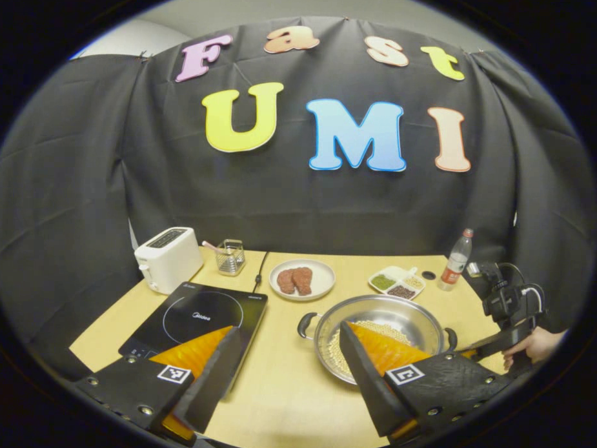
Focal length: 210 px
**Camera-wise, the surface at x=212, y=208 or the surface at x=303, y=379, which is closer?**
surface at x=303, y=379

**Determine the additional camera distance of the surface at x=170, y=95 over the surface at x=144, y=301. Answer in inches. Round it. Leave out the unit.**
6

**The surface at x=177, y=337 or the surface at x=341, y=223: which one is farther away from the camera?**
surface at x=341, y=223

